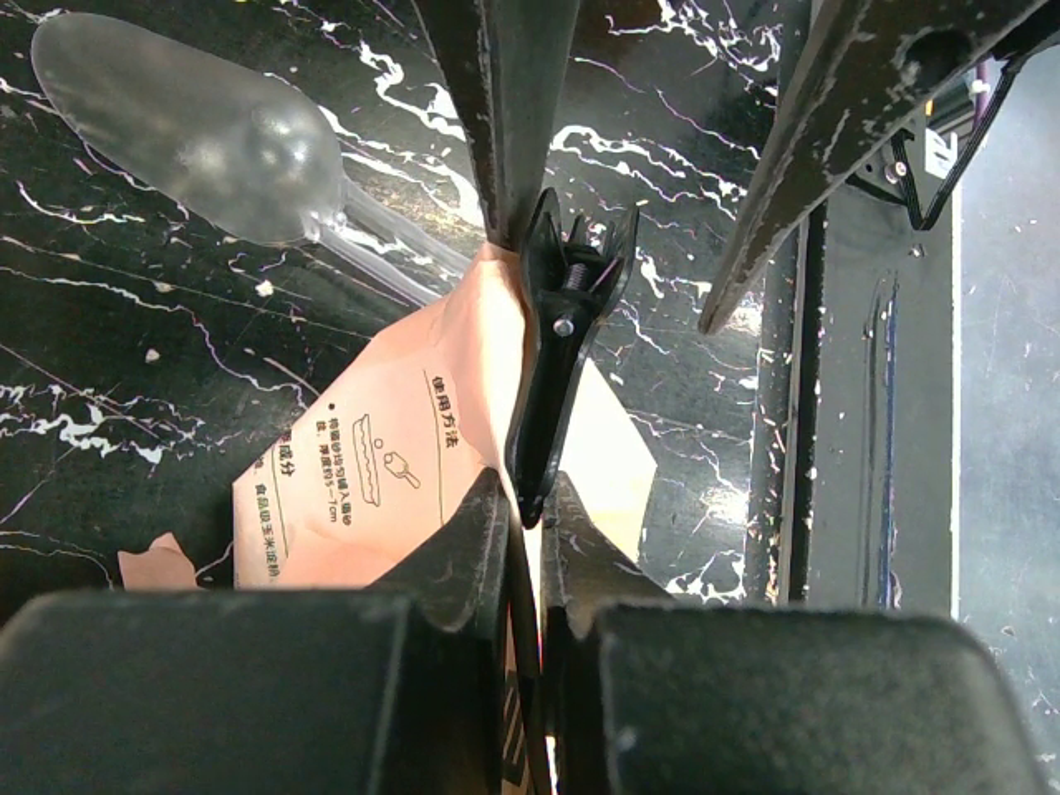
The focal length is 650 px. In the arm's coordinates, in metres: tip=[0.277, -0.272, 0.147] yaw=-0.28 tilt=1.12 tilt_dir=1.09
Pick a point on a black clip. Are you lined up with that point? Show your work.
Black clip: pixel (572, 280)
Spot straight below the gripper: (398, 509)
Error right in the image ≈ 0.005 m
Error up in the image ≈ 0.045 m
Image right, in the arm's axes = (cos(yaw), sin(yaw)) = (cos(-0.28), sin(-0.28)) = (0.961, -0.276)
Image up, in the arm's axes = (-sin(yaw), cos(yaw)) = (0.276, 0.961)
Move = error right × image right + error up × image up = 0.005 × (0.961, -0.276) + 0.045 × (0.276, 0.961) = (0.017, 0.042) m
Goal = tip + move = (0.277, -0.272) + (0.017, 0.042) = (0.294, -0.230) m
Length of the move = √(0.017² + 0.042²) = 0.045 m
Lined up (within 0.02 m)? 0.045 ≥ 0.02, so no
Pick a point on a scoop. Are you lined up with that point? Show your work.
Scoop: pixel (216, 133)
Spot straight below the gripper: (398, 509)
Error right in the image ≈ -0.084 m
Error up in the image ≈ 0.144 m
Image right, in the arm's axes = (cos(yaw), sin(yaw)) = (cos(-0.28), sin(-0.28)) = (0.961, -0.276)
Image up, in the arm's axes = (-sin(yaw), cos(yaw)) = (0.276, 0.961)
Move = error right × image right + error up × image up = -0.084 × (0.961, -0.276) + 0.144 × (0.276, 0.961) = (-0.041, 0.162) m
Goal = tip + move = (0.277, -0.272) + (-0.041, 0.162) = (0.236, -0.110) m
Length of the move = √((-0.041)² + 0.162²) = 0.167 m
Lined up (within 0.02 m)? 0.167 ≥ 0.02, so no
